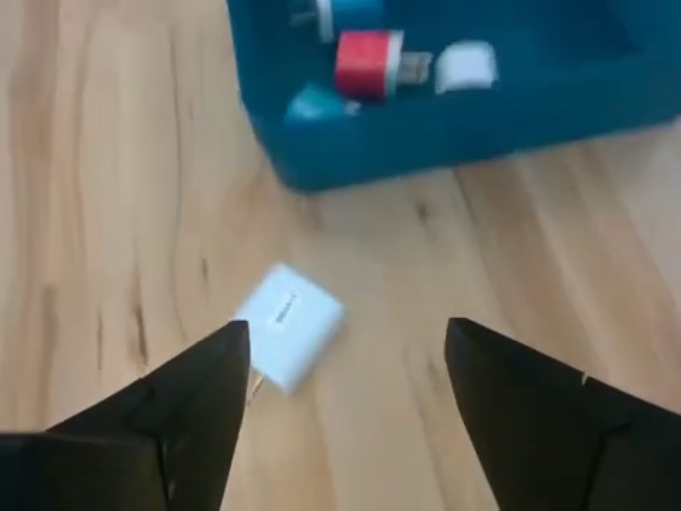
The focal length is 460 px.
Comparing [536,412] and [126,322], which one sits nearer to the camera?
[536,412]

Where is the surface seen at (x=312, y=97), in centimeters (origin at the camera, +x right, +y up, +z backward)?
(-1.6, 9.0, -26.1)

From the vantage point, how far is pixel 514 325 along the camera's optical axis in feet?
0.75

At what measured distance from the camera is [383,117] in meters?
0.21

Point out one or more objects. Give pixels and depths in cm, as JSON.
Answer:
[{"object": "small white block", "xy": [287, 325], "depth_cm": 20.5}]

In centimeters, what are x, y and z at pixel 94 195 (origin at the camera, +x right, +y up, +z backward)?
(-15.0, 3.7, -26.9)

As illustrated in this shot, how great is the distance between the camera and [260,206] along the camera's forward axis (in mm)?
263

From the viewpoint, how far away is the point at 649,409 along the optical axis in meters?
0.07

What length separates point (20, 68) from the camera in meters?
0.32

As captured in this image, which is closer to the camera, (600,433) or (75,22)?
(600,433)

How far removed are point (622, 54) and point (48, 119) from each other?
37.3 cm

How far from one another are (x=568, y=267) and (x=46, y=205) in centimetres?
29.9

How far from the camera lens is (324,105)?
25.7cm

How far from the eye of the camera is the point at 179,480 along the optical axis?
6.2 cm

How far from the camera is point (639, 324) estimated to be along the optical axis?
22.9cm

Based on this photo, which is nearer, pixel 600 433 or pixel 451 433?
pixel 600 433

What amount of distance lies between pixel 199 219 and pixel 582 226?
0.21 m

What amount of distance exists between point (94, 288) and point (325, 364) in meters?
0.13
